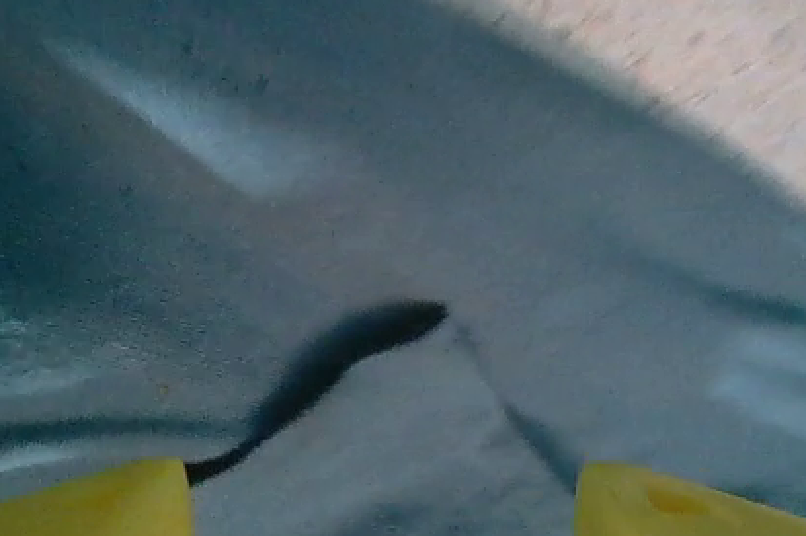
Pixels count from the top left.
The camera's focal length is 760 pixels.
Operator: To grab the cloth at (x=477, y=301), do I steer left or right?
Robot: right
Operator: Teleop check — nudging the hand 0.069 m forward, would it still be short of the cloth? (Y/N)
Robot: Y
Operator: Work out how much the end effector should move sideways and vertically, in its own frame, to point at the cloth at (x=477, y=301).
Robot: right by 0.025 m and down by 0.036 m
